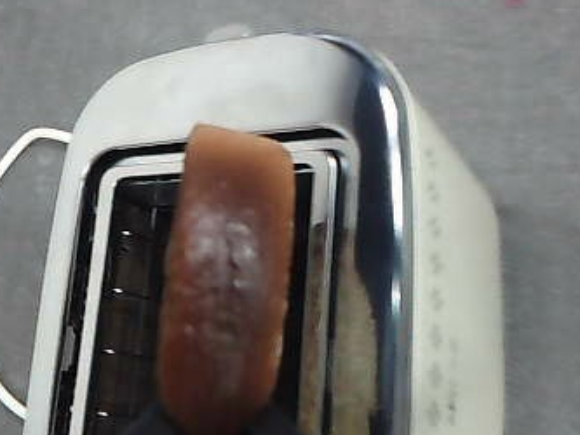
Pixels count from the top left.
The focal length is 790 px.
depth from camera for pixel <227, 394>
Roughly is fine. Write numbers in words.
Eleven centimetres

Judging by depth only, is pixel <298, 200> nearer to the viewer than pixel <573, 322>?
Yes

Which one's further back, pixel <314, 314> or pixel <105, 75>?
Pixel <105, 75>

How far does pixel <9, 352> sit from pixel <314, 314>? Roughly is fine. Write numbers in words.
Thirty-seven centimetres

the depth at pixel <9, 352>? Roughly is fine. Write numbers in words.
Fifty-six centimetres

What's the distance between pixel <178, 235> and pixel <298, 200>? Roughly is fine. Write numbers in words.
Eighteen centimetres

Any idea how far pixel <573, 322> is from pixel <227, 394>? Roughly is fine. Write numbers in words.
Thirty-four centimetres

